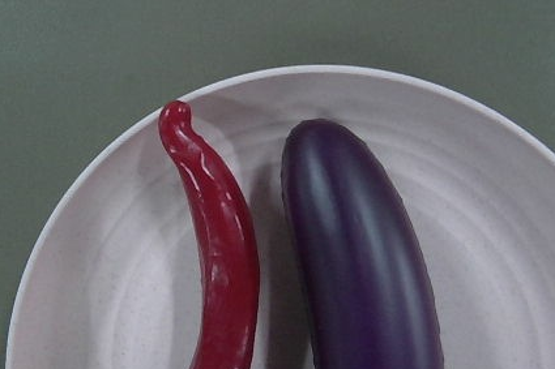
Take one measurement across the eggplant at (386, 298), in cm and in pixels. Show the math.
Real size ≈ 3.9 cm
Edge pixels: (307, 309), (432, 292)
Apparent size = √((432 - 307)² + (309 - 292)²) = 126 px
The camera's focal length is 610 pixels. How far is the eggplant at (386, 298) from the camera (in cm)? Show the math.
Distance from the camera = focal length · real size / apparent size = 610 · 3.9 / 126 = 18.9 cm
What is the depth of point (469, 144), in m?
0.207
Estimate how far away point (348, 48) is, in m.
0.232
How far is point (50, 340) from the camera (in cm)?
22.0
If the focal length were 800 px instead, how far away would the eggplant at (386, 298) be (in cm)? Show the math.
Distance from the camera = focal length · real size / apparent size = 800 · 3.9 / 126 = 24.8 cm
